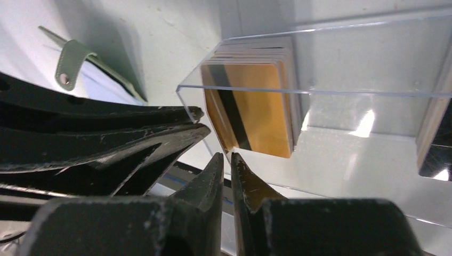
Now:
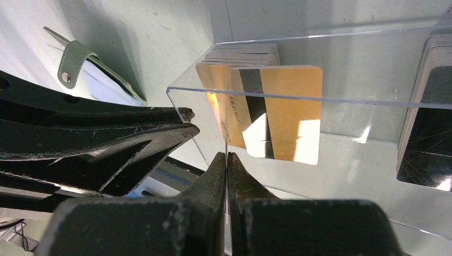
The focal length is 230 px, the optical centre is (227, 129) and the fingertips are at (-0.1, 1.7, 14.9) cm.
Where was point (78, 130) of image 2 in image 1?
[84, 136]
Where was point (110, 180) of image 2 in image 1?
[119, 187]
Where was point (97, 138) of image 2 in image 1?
[106, 144]
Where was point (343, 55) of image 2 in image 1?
[361, 48]
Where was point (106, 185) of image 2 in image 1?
[115, 193]
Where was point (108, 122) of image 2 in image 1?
[116, 125]
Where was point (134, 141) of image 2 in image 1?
[144, 145]
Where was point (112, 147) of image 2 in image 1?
[121, 152]
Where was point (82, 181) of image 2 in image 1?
[90, 190]
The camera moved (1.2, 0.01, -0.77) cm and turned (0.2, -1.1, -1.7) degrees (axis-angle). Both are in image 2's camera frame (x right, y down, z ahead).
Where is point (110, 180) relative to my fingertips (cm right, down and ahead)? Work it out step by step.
Same point in image 1: (119, 187)
Lens distortion: small
Corrected for the turn = (119, 187) rotated by (-0.2, 1.1, 1.7) degrees = (123, 184)
Shift in x = 123 - 110 = 13 px
Pixels from centre = 123 - 227 = -104 px
Depth = (focal length · move right - pixels from centre · move ahead) / shift = (230 · 1.2 - (-104) · (-0.77)) / 13 = (276 - 80.08) / 13 = 195.92 / 13 = 15.1 cm
Right of the camera = (x - centre x) · depth / focal length = (110 - 227) · 15.1 / 230 = -7.7 cm
Down from the camera = (y - centre y) · depth / focal length = (180 - 129) · 15.1 / 230 = 3.3 cm
Offset = (right, down, depth) - fingertips = (-7.7, 3.3, 15.1) - (-0.1, 1.7, 14.9) = (-7.6, 1.6, 0.2) cm
Between the fingers? no
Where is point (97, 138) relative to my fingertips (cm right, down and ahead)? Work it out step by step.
Same point in image 1: (106, 144)
Lens distortion: small
Corrected for the turn = (106, 144) rotated by (-0.2, 1.1, 1.7) degrees = (111, 141)
Shift in x = 111 - 97 = 14 px
Pixels from centre = 111 - 227 = -116 px
Depth = (focal length · move right - pixels from centre · move ahead) / shift = (230 · 1.2 - (-116) · (-0.77)) / 14 = (276 - 89.32) / 14 = 186.68 / 14 = 13.3 cm
Right of the camera = (x - centre x) · depth / focal length = (97 - 227) · 13.3 / 230 = -7.5 cm
Down from the camera = (y - centre y) · depth / focal length = (138 - 129) · 13.3 / 230 = 0.5 cm
Offset = (right, down, depth) - fingertips = (-7.5, 0.5, 13.3) - (-0.1, 1.7, 14.9) = (-7.4, -1.2, -1.6) cm
Between the fingers? no
